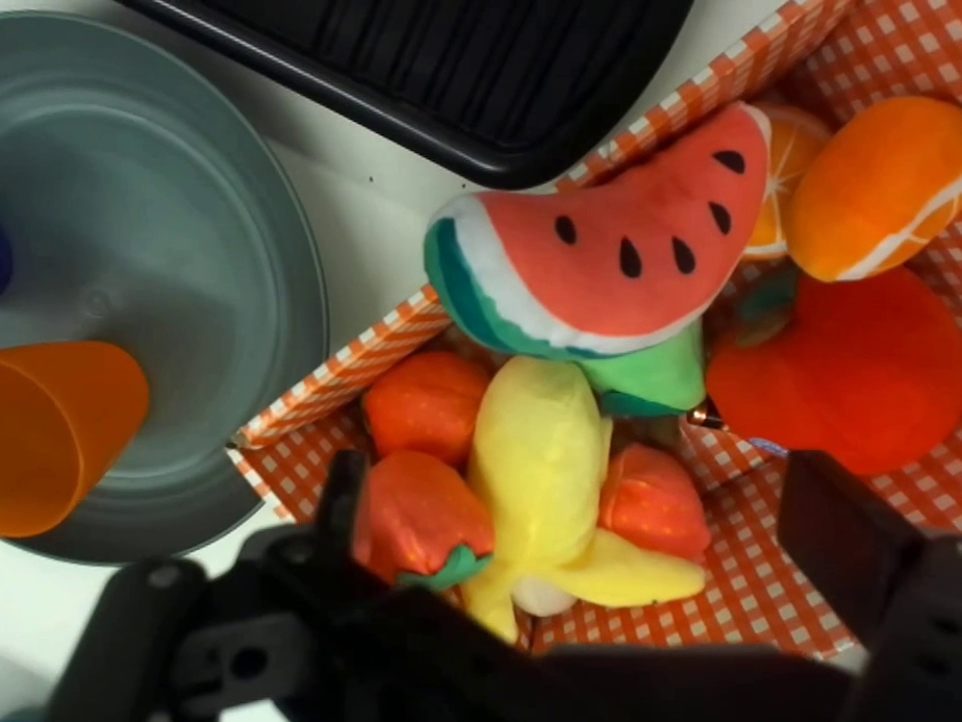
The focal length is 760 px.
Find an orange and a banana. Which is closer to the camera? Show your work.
Orange: pixel (888, 187), depth ≈ 21.7 cm
Banana: pixel (539, 469), depth ≈ 27.2 cm
Comparison: 21.7 < 27.2
Closer to the camera: orange
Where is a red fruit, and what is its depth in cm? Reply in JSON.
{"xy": [846, 375], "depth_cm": 24.4}
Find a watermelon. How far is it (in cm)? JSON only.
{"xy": [617, 223], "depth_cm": 19.8}
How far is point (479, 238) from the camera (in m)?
0.179
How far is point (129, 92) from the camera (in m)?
0.335
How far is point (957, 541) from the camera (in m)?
0.117
